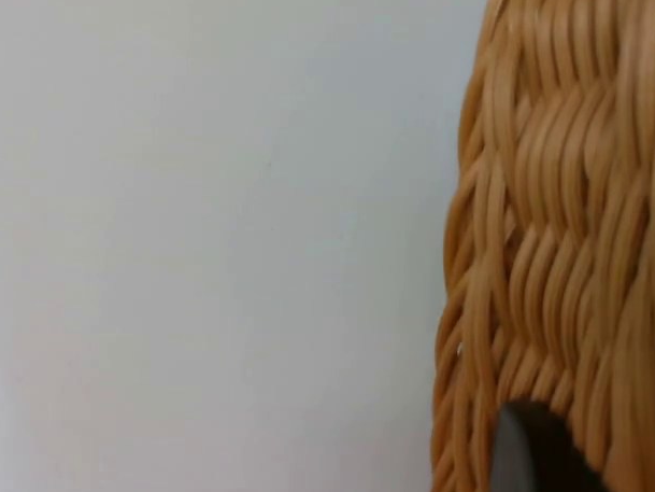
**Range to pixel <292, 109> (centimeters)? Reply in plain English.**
The distance from the camera to pixel <292, 109> is 22.6 centimeters.

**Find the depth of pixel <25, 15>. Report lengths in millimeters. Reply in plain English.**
Relative to the camera, pixel <25, 15> sits at a depth of 186 millimeters.

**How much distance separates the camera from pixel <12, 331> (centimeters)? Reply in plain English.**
Pixel <12, 331> sits 19.9 centimeters from the camera.

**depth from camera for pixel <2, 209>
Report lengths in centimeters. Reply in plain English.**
Seen from the camera, pixel <2, 209> lies at a depth of 19.2 centimeters.

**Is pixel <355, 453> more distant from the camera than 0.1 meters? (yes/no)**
yes

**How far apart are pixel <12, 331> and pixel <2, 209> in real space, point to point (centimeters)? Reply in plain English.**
As the crow flies, pixel <12, 331> to pixel <2, 209> is 3.7 centimeters.

